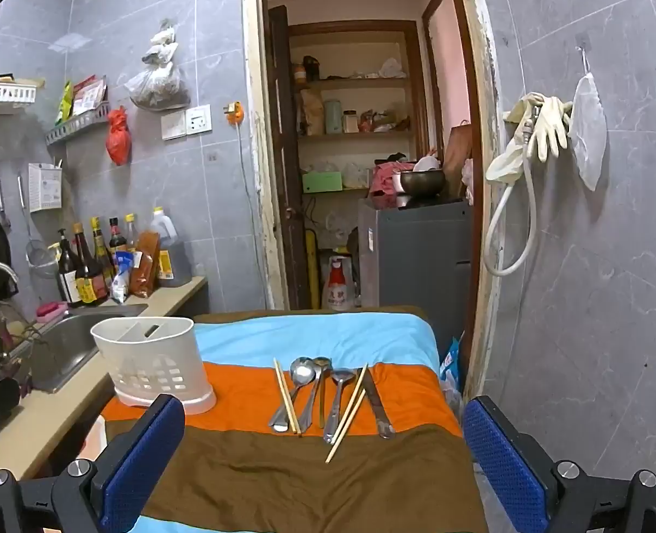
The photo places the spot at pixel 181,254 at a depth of 0.971m.
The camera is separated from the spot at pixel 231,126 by 0.918m.
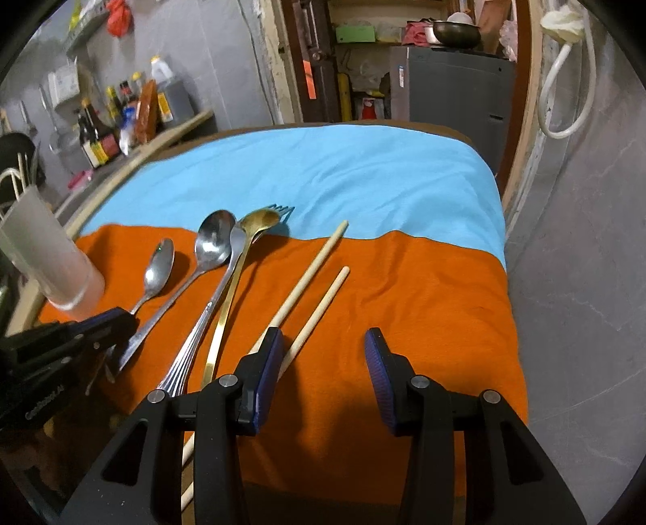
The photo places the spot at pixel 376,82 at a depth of 1.318m.
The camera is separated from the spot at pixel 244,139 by 0.252m.
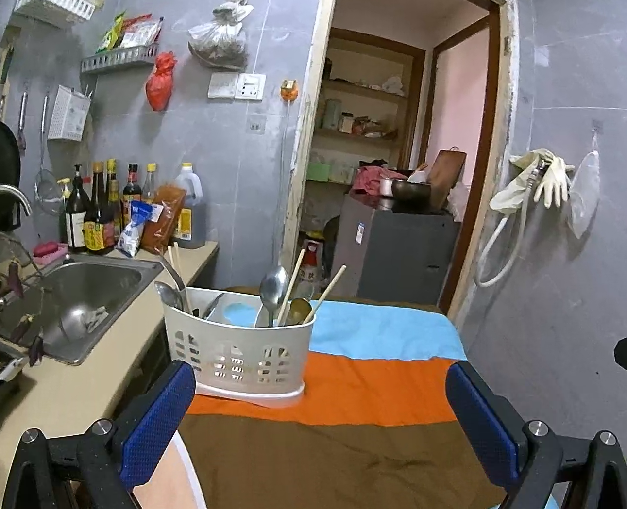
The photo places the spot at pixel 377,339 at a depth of 0.529m.
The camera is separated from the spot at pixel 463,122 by 1.434m.
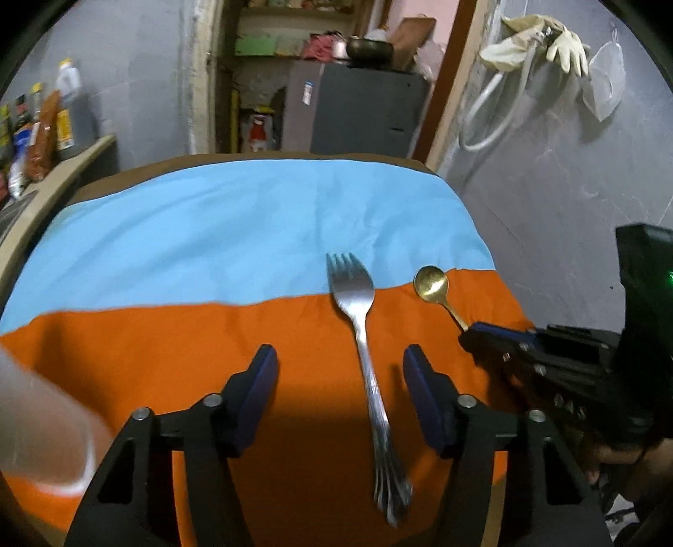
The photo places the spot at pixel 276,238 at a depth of 0.183m.
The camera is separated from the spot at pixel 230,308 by 0.146m.
